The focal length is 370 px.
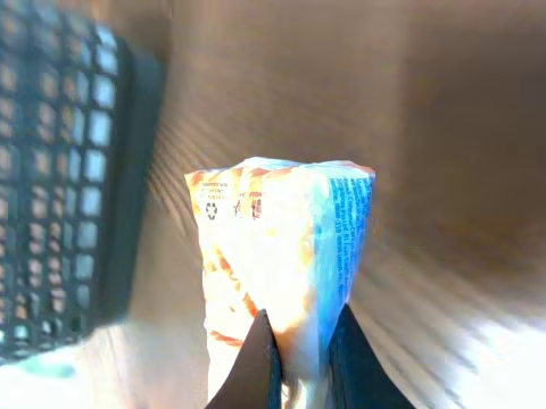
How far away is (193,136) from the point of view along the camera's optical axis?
326 mm

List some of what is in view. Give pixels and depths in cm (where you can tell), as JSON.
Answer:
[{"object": "grey mesh basket", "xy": [27, 181]}, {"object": "packet", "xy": [281, 250], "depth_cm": 7.8}]

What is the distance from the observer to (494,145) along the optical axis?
0.122 metres

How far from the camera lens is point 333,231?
0.250 feet

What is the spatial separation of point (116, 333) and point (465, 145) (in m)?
0.496

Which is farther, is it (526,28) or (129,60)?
(129,60)

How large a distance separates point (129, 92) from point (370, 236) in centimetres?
29.4

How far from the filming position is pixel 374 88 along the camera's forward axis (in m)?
0.166

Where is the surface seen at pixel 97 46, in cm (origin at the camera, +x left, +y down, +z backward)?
(16.0, -14.5, -34.5)

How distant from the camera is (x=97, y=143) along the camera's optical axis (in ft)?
1.169

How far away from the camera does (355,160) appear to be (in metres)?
0.173

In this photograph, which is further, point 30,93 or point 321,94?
point 30,93

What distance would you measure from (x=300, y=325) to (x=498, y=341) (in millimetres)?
84

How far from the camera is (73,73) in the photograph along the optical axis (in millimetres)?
331

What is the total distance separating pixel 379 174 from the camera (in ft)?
0.529

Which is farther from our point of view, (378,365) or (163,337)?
(163,337)

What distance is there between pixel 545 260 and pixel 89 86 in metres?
0.362

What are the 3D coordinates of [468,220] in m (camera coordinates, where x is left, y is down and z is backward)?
(-0.070, 0.006, -0.129)
